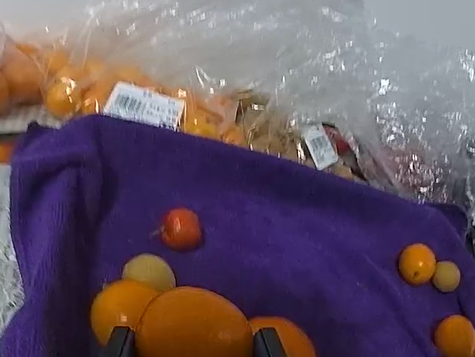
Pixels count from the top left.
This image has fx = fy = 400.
The small red fruit near 181,228 has a width of 2.3cm.
The estimated distance from the large orange near 188,319 to the yellowish fruit near 149,271 is 7.3cm.
The distance from the purple towel near 266,202 to the small red fruit near 181,228 is 9.2cm.
The range from the camera to the purple towel near 266,202 is 28.4cm.
Comparing the large orange near 188,319 with the yellowish fruit near 149,271, the object at greater depth is the yellowish fruit.
